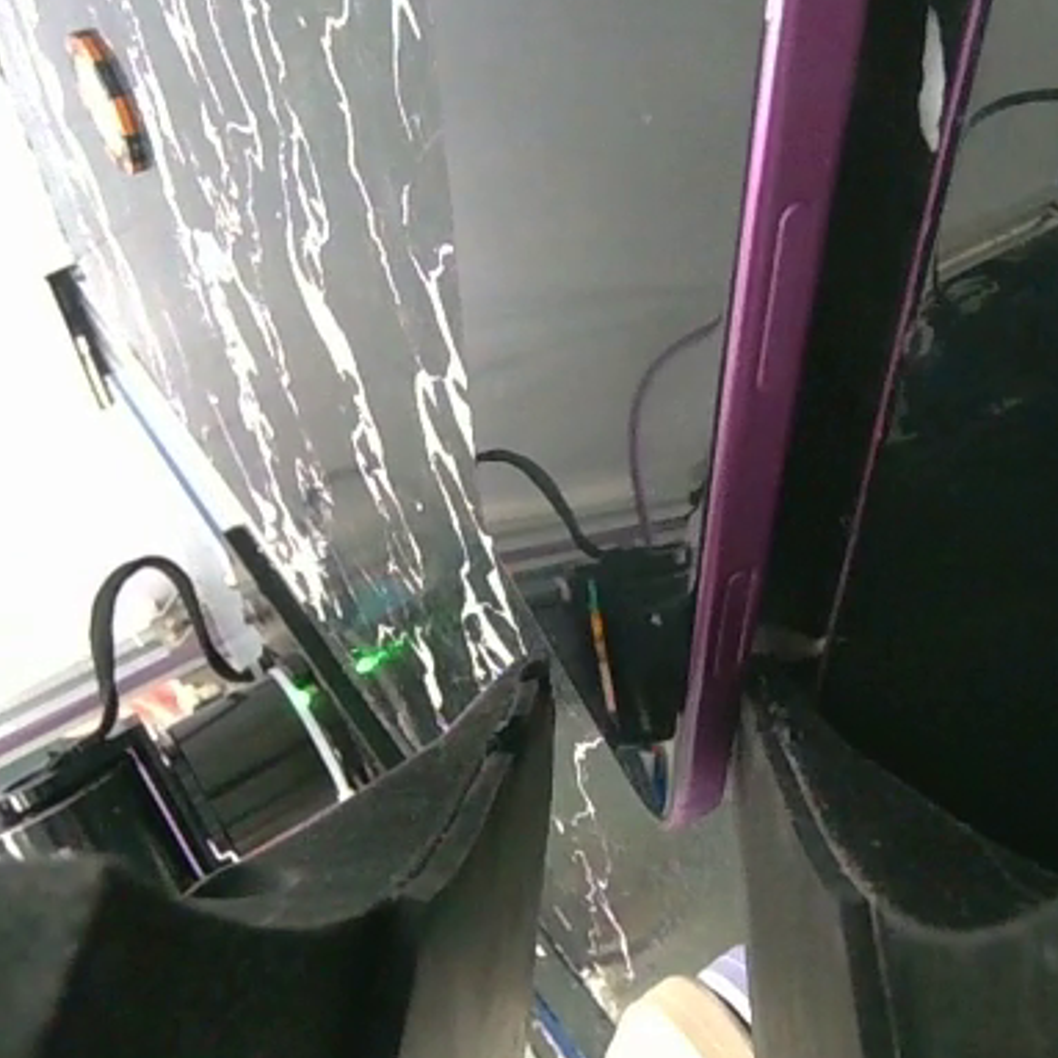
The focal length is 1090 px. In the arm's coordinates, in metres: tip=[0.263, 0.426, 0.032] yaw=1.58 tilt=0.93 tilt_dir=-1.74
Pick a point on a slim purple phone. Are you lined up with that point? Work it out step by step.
Slim purple phone: pixel (796, 139)
Where the gripper would land, going straight down: (642, 679)
Error right in the image ≈ 0.019 m
Error up in the image ≈ 0.080 m
Image right, in the arm's axes = (cos(yaw), sin(yaw)) = (cos(1.58), sin(1.58)) = (-0.009, 1.000)
Image up, in the arm's axes = (-sin(yaw), cos(yaw)) = (-1.000, -0.009)
Move = error right · image right + error up · image up = 0.019 · (-0.009, 1.000) + 0.080 · (-1.000, -0.009) = (-0.080, 0.018) m
New position = tip + move = (0.263, 0.426) + (-0.080, 0.018) = (0.183, 0.444) m
Length of the move = √((-0.080)² + 0.018²) = 0.082 m
Lined up (within 0.02 m)? 0.082 ≥ 0.02, so no
